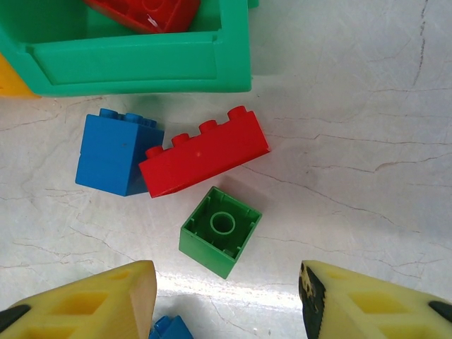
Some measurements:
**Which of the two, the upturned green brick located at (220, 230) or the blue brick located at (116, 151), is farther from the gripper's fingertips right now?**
blue brick

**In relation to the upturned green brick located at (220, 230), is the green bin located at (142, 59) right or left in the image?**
left

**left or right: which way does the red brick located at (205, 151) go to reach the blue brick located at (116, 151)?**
left

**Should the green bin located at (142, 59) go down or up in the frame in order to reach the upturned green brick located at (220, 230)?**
down

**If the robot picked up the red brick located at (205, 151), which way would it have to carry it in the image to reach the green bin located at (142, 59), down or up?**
up

